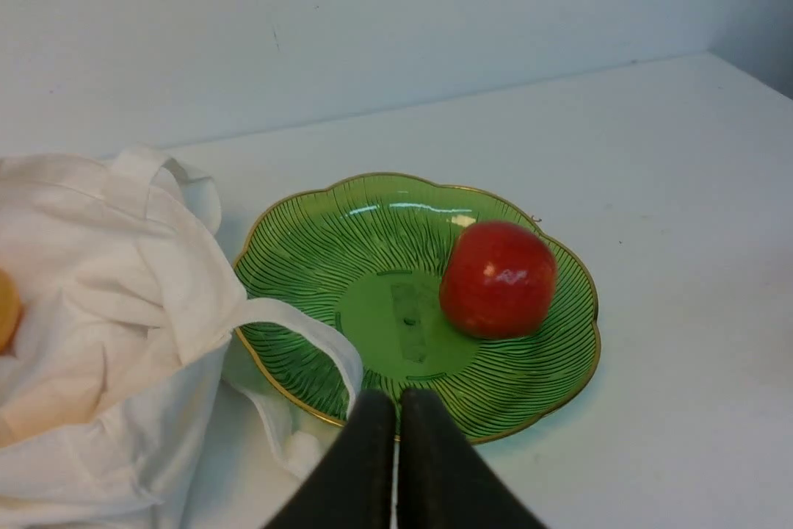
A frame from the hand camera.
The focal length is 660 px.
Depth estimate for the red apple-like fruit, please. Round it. 41 cm
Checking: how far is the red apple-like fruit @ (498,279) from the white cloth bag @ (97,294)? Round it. 26 cm
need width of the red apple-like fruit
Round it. 7 cm
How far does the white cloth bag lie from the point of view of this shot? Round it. 44 cm
